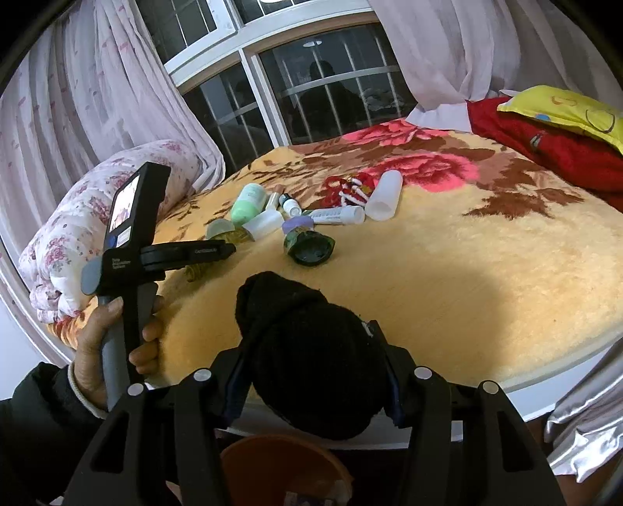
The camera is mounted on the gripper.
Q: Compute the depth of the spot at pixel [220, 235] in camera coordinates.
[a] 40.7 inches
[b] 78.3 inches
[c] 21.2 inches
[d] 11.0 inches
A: d
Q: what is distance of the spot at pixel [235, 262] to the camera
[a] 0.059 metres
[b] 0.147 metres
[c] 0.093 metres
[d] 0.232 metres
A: d
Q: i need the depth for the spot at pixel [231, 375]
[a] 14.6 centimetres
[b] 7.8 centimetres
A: b
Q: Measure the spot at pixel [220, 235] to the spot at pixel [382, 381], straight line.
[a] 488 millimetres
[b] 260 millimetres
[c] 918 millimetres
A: b
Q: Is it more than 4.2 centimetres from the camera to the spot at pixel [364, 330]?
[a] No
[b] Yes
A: b
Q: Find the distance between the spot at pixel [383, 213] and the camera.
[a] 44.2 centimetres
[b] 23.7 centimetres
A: b
